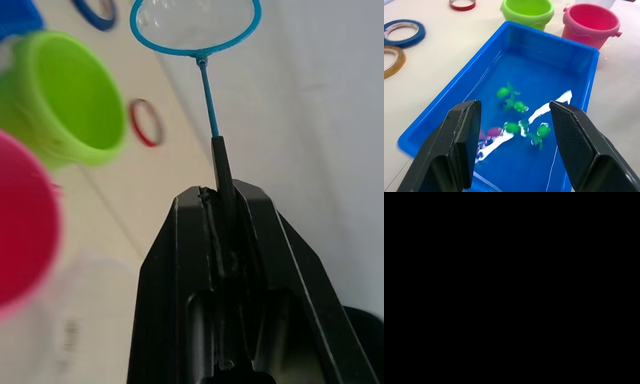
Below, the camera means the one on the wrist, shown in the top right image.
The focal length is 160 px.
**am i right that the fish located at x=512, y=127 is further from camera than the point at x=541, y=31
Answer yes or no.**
no

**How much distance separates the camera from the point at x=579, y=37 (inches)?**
12.5 in

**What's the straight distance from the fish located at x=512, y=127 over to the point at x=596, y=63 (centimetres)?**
17.9 cm

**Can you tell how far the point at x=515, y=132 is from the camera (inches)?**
9.2 in

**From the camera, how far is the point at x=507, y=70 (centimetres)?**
31.6 cm

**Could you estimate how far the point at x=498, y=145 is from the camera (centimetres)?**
22.3 cm

